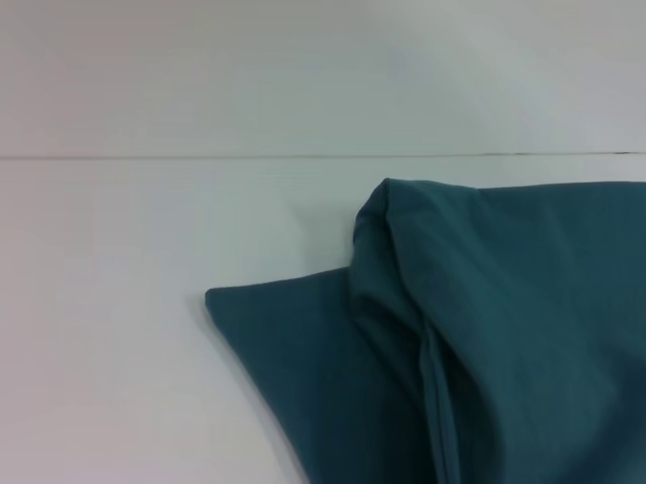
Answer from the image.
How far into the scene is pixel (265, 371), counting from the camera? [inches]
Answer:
approximately 10 inches
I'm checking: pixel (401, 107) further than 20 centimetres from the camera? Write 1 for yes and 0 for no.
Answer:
1
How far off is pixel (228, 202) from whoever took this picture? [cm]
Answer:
approximately 35 centimetres
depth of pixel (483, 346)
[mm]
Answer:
approximately 283 millimetres
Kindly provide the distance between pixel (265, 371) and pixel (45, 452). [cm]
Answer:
approximately 9 centimetres
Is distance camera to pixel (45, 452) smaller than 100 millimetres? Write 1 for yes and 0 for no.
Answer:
0
